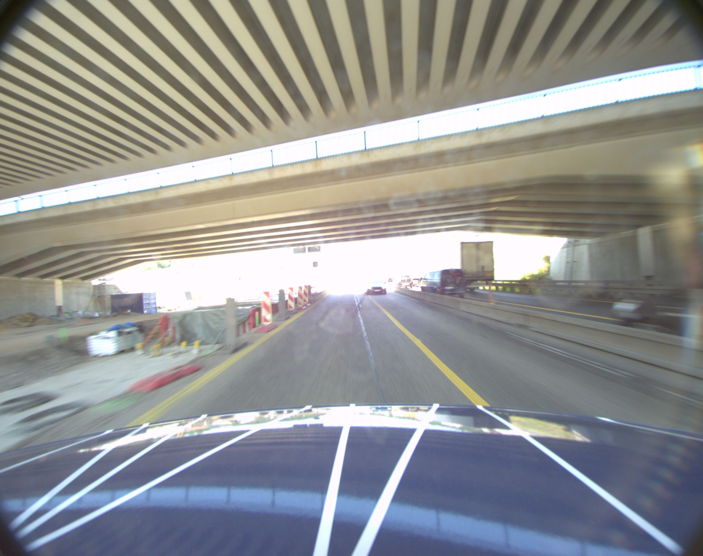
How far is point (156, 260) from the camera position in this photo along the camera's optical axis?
26.0 meters

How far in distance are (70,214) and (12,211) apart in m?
5.73

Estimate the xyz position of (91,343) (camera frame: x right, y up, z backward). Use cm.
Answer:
(-952, -226, -898)

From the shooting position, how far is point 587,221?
567 inches

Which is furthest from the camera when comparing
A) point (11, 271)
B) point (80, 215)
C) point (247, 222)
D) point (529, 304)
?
point (11, 271)

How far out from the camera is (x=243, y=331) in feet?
33.7

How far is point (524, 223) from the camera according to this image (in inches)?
658

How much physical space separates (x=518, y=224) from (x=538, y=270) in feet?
24.4

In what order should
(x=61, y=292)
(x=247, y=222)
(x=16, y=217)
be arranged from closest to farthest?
(x=247, y=222) < (x=16, y=217) < (x=61, y=292)

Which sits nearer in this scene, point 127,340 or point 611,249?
point 127,340

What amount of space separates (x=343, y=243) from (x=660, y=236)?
64.4 feet

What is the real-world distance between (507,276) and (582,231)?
31.0ft

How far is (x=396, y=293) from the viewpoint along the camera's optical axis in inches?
919

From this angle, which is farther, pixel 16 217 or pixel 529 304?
pixel 16 217

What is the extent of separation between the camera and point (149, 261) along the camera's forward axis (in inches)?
1028

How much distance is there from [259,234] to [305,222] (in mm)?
4791

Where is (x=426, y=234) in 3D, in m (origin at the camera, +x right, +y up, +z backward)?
(5.90, 3.67, -19.73)

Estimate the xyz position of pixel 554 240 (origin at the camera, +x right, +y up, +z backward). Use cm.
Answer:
(1761, 355, -2156)

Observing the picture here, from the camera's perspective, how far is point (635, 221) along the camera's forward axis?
46.1 feet

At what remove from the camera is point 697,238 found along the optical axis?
12.3 metres

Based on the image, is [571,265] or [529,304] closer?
[529,304]

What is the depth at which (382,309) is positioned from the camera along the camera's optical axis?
41.8 ft

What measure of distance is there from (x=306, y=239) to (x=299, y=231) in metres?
3.76
